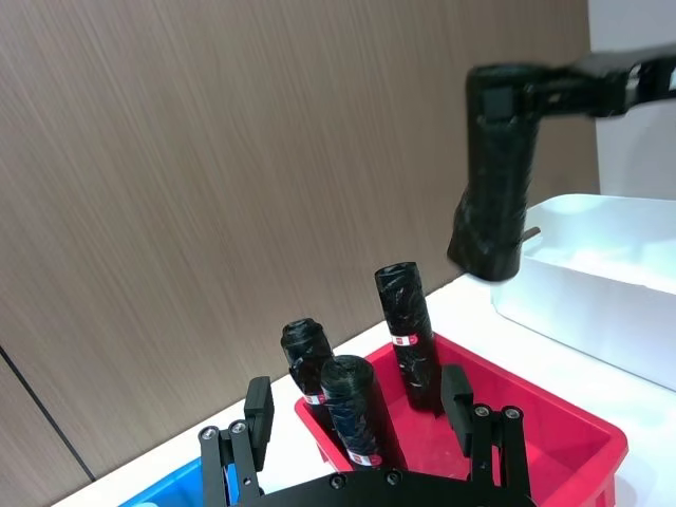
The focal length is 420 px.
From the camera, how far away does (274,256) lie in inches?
22.10

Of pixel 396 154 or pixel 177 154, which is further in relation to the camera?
pixel 396 154

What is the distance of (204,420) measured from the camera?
0.549m

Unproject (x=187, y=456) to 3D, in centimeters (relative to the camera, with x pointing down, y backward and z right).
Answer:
(25.2, -49.7, -18.3)

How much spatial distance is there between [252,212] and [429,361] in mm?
284

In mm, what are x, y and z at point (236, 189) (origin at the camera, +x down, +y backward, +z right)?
(-73, -527, -131)

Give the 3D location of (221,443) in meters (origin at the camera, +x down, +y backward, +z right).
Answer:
(0.073, -0.154, -0.044)

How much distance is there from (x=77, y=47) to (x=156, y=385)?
0.394m

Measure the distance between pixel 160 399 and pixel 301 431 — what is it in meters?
0.185

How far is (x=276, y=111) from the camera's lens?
1.753 ft

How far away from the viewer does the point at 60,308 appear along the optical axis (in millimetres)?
459

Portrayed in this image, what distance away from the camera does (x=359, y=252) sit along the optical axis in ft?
2.034

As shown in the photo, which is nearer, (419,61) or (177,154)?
(177,154)

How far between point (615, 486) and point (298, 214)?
1.426 ft

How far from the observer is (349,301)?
2.049 ft

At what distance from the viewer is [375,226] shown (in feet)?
2.050

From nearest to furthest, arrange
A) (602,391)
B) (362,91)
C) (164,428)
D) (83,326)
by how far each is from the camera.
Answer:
(602,391) → (83,326) → (164,428) → (362,91)

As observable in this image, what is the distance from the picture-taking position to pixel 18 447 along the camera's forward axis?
0.458 metres

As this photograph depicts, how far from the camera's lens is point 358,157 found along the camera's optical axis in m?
0.594

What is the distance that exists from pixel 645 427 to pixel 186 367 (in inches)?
19.57

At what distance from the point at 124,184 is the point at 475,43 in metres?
0.553

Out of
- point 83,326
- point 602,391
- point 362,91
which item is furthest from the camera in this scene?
point 362,91

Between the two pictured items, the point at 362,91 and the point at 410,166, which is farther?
the point at 410,166
